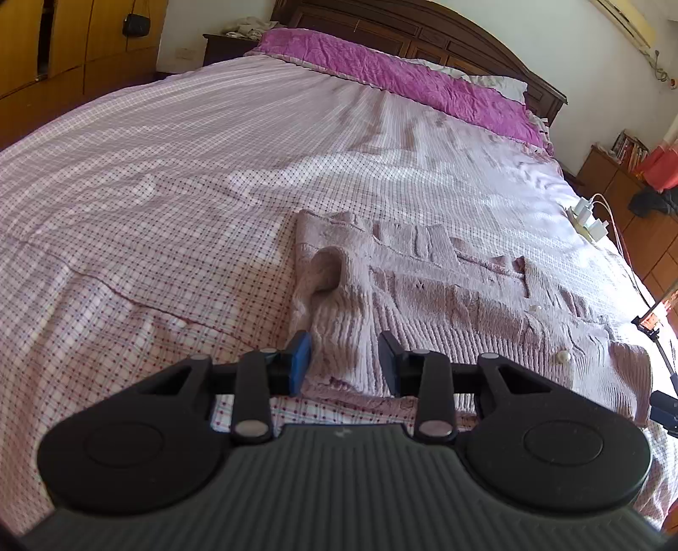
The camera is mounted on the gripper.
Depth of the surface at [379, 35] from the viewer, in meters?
1.594 meters
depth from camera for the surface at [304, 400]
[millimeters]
181 millimeters
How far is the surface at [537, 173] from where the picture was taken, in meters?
1.117 meters
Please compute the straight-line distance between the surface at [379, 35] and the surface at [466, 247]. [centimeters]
184.0 centimeters
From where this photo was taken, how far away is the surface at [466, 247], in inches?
15.0 inches
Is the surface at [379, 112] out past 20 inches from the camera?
Yes
